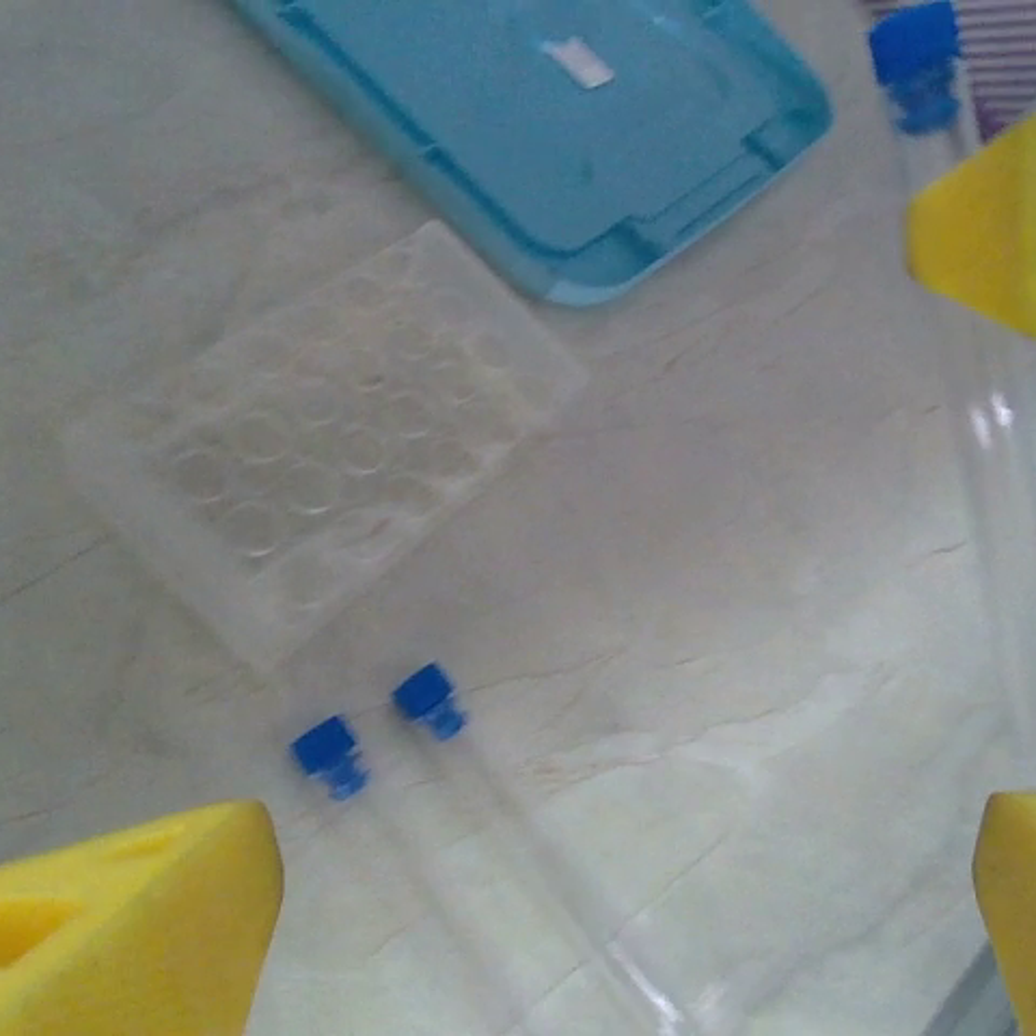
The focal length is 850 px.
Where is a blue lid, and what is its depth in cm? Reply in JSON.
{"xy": [421, 700], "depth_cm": 24.1}
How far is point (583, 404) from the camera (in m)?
0.319
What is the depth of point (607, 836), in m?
0.260
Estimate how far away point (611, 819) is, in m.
0.262
